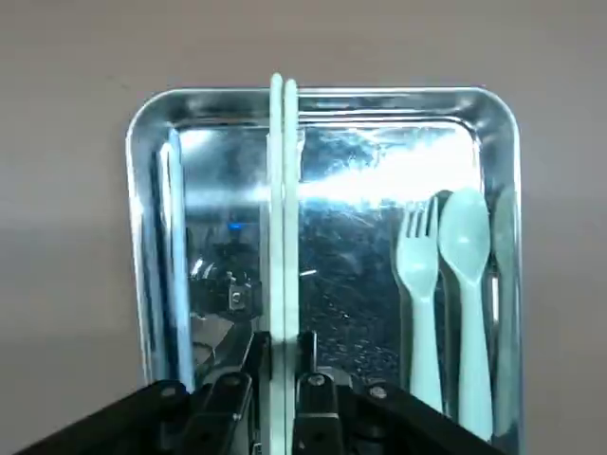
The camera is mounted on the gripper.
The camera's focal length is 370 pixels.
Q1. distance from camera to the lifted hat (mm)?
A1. no lifted hat in view

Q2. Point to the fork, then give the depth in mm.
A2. column 417, row 260, 199 mm

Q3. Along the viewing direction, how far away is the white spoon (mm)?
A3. 199

